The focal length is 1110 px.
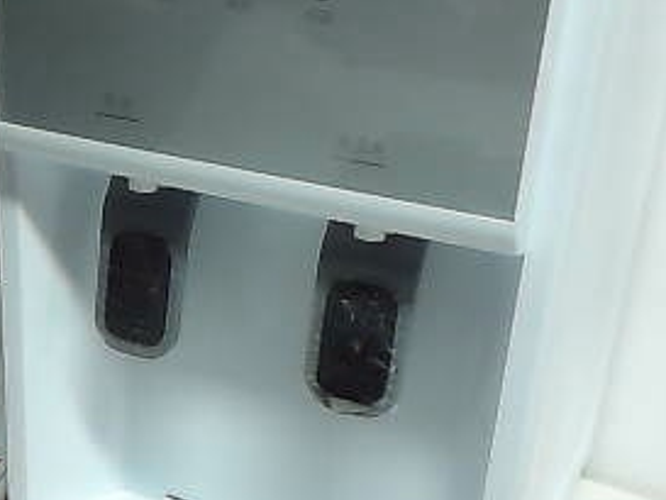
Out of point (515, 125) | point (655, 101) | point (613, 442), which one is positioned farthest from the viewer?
point (613, 442)

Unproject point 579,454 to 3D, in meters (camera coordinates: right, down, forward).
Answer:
(0.136, 0.113, 0.608)

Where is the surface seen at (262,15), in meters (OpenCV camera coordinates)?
(-0.025, -0.081, 0.397)

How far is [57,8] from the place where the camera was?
0.426m

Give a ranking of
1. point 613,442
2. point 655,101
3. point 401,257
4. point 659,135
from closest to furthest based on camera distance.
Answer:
point 401,257 → point 655,101 → point 659,135 → point 613,442

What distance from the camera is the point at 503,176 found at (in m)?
0.384

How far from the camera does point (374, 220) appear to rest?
401 millimetres

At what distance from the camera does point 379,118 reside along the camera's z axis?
39.2 cm

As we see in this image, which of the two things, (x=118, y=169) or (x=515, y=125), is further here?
(x=118, y=169)

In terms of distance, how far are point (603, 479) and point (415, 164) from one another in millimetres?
344

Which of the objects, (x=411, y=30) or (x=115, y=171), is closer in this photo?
(x=411, y=30)

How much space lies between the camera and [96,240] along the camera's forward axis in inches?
19.34

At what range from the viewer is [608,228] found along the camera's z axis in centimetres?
51.0

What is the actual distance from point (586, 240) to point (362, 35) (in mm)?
136

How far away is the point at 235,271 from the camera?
0.484 meters

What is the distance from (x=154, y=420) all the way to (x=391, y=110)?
227 millimetres

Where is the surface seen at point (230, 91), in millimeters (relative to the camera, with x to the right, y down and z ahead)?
(-37, -57, 408)

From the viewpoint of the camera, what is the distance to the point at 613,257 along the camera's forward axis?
0.541m

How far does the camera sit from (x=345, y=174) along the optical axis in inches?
15.79

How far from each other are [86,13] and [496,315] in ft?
0.635

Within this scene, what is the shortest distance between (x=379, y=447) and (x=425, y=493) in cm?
2.9

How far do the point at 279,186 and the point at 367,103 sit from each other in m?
0.044

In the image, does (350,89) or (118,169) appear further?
(118,169)
